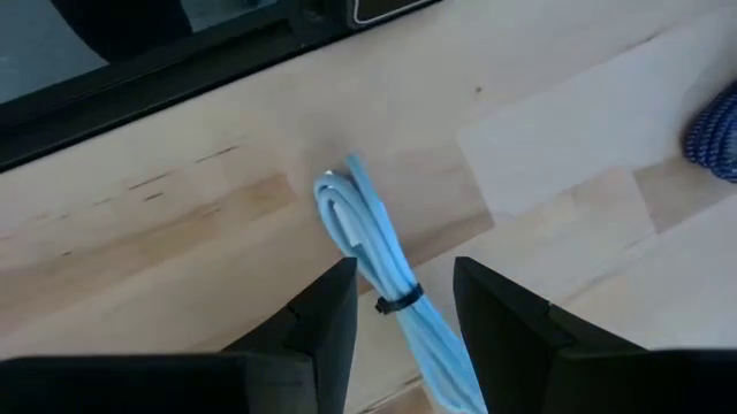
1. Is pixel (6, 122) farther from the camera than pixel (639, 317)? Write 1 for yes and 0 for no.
0
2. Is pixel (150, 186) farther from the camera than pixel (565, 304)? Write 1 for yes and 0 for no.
0
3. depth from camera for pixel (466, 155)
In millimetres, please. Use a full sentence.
Seen from the camera, pixel (466, 155) lies at a depth of 156mm.
